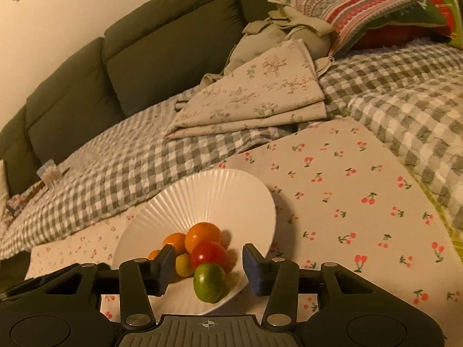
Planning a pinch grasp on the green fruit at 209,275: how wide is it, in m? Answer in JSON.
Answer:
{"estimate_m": 0.027}
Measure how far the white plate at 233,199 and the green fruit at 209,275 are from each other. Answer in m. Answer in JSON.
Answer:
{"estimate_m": 0.127}
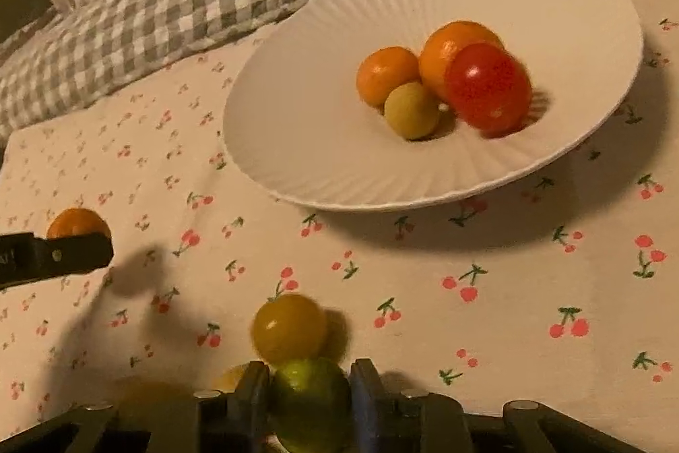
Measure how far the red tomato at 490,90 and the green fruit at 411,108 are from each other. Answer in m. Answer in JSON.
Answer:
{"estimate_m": 0.045}
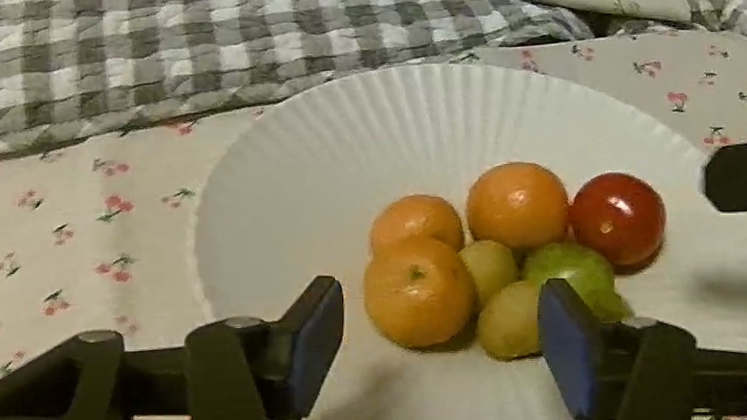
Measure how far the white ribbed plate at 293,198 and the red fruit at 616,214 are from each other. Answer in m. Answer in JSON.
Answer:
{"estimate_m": 0.126}
